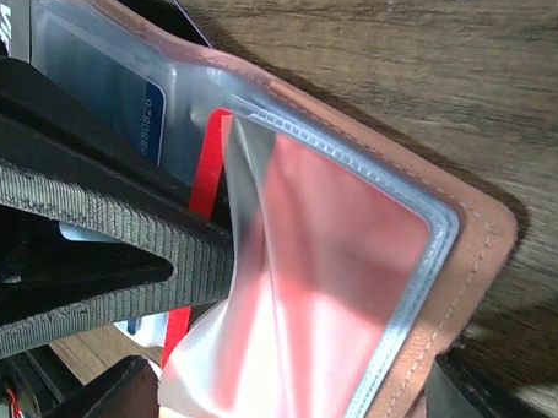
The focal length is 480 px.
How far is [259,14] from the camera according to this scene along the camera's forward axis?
105 millimetres

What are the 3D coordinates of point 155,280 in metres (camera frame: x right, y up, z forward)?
(-0.029, -0.017, 0.113)

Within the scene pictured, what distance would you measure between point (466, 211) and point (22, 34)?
20.0cm

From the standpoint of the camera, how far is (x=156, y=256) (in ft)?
0.395

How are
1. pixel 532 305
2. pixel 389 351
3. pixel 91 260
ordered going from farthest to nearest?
pixel 91 260
pixel 389 351
pixel 532 305

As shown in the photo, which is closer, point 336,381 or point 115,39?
point 336,381

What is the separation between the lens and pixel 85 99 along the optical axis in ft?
0.470

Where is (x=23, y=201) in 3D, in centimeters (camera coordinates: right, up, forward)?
(-5.1, 0.1, 9.5)

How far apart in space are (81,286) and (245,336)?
0.139 feet

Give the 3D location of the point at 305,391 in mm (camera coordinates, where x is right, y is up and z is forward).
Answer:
(7, -44, 115)

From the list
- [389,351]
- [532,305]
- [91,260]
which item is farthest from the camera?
[91,260]

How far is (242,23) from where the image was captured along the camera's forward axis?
109mm

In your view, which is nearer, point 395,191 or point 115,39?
point 395,191

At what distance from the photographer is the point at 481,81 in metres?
0.075

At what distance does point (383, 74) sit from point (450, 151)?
0.062ft

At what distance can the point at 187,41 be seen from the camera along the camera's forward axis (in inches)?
4.93

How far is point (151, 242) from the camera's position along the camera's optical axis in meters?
0.106

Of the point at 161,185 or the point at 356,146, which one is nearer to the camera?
the point at 356,146

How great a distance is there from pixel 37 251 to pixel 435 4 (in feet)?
0.378

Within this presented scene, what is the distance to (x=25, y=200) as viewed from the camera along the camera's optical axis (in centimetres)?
9.5

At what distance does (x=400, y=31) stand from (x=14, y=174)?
3.01 inches

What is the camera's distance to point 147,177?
0.114 meters

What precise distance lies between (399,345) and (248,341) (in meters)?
0.042
